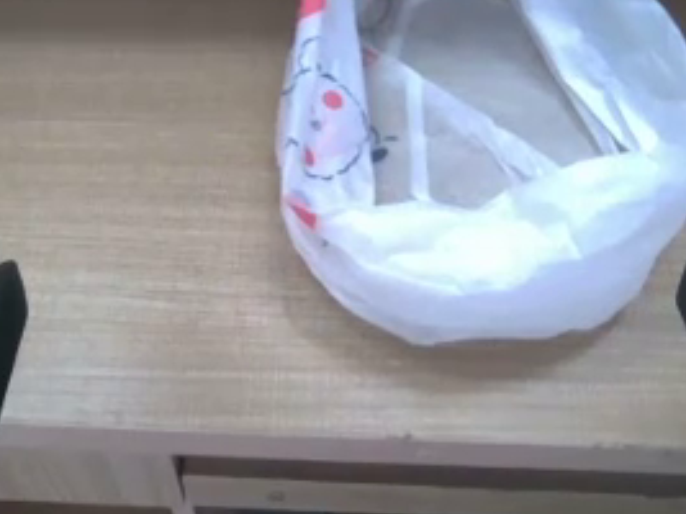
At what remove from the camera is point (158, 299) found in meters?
0.420

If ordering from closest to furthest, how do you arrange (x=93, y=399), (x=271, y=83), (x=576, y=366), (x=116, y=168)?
(x=93, y=399) < (x=576, y=366) < (x=116, y=168) < (x=271, y=83)

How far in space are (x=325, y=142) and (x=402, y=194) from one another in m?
0.056

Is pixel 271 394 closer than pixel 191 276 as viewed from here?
Yes

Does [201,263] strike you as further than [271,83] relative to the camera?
No

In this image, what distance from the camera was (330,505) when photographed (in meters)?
0.497

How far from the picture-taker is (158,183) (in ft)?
1.531

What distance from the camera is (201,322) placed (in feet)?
1.356

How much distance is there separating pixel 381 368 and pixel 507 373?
0.198ft

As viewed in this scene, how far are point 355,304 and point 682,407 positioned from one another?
0.531 ft

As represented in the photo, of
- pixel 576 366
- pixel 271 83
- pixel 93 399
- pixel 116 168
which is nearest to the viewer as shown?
pixel 93 399

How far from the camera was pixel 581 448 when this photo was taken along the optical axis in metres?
0.393

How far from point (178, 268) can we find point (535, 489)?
23.3 centimetres

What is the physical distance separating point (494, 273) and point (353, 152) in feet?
0.374

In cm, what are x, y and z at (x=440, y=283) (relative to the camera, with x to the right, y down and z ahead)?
(4.1, 1.3, 37.1)

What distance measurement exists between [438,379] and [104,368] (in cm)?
15.9

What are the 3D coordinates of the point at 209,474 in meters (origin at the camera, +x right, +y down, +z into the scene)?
(-0.075, 0.122, 0.463)

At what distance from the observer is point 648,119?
487 millimetres

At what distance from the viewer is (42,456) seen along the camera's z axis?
0.430 meters

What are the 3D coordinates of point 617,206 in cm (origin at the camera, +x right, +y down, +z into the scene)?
(11.6, -2.0, 37.3)

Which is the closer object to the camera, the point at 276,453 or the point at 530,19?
the point at 276,453

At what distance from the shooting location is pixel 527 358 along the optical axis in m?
0.418

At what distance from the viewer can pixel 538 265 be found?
14.65 inches
